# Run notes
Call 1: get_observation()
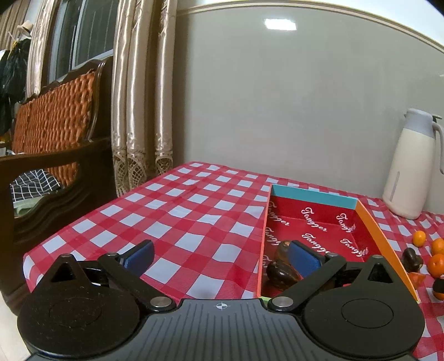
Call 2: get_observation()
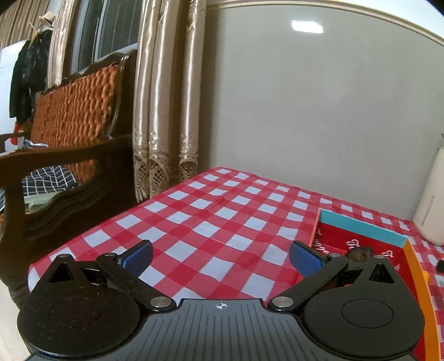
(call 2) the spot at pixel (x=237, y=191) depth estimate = 455mm
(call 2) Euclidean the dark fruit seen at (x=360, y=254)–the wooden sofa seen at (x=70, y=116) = 1171mm
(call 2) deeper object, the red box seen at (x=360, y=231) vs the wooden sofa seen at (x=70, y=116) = The wooden sofa
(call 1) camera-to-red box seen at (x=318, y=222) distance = 342mm
